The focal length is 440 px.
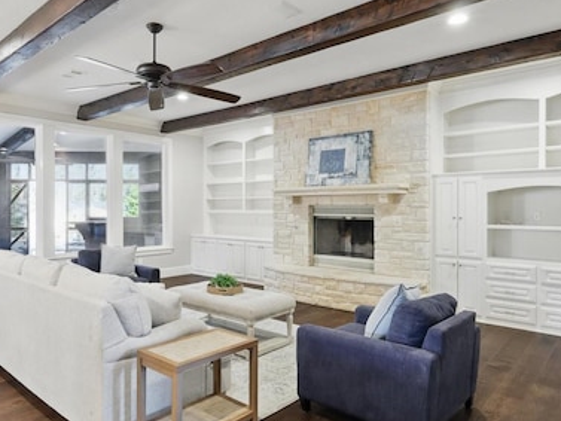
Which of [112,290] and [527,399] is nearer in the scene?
[112,290]

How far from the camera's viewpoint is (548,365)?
408cm

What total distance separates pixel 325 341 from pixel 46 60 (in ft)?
13.8

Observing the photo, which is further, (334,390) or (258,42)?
(258,42)

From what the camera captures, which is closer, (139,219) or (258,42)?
(258,42)

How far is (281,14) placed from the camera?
12.2ft

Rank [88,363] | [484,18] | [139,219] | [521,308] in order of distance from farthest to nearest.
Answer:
[139,219] → [521,308] → [484,18] → [88,363]

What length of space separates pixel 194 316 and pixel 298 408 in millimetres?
2408

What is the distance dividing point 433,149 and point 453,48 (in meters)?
1.42

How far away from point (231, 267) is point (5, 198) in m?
4.05

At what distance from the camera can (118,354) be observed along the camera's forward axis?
231cm

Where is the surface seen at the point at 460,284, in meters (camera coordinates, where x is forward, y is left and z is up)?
(5.59, -2.16, -0.92)

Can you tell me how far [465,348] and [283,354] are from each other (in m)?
1.68

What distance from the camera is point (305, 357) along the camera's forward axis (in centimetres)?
295

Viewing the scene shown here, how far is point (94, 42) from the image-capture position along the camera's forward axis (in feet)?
13.7

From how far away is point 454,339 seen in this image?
2725mm

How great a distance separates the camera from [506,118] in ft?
18.7

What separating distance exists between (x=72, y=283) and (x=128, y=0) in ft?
7.30

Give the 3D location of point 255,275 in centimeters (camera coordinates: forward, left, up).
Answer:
(777, 49, -117)

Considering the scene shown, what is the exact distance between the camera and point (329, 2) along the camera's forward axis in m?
3.54

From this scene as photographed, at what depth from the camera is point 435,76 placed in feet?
16.5

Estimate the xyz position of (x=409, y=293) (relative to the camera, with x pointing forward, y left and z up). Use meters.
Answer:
(2.95, -0.83, -0.55)

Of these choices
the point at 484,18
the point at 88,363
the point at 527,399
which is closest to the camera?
the point at 88,363
